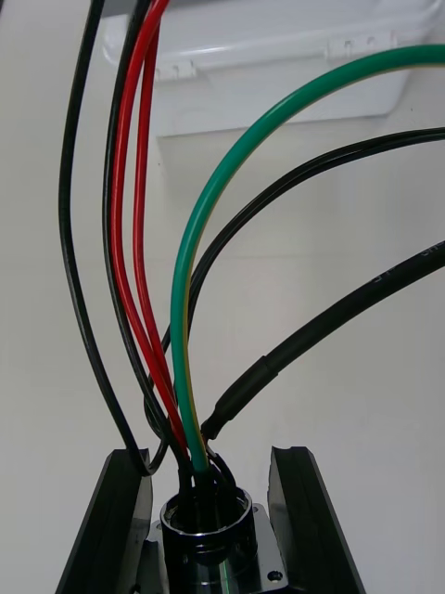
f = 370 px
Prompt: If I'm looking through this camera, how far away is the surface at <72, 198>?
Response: 388 mm, roughly.

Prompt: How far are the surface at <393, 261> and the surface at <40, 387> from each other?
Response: About 323 mm.

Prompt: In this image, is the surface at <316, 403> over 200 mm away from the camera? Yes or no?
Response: Yes.

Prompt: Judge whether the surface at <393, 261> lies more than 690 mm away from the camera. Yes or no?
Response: No.

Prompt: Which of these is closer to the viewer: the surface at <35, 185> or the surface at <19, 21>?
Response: Pretty sure it's the surface at <35, 185>.

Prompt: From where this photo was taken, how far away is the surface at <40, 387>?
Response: Around 325 mm.

